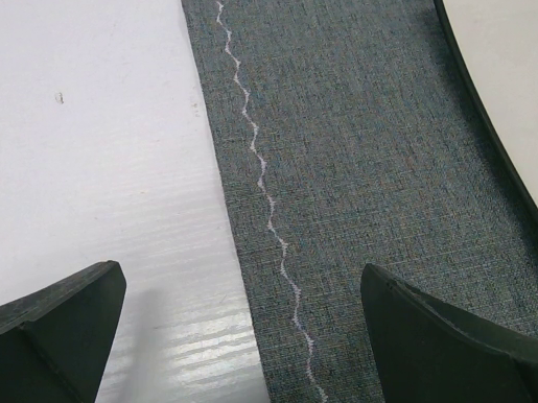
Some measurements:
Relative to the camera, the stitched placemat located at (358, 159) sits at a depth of 20 cm.
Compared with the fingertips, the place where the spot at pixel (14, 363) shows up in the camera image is lower.
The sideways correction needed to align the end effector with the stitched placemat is 6 cm to the right.
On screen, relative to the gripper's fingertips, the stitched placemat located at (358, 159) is higher.
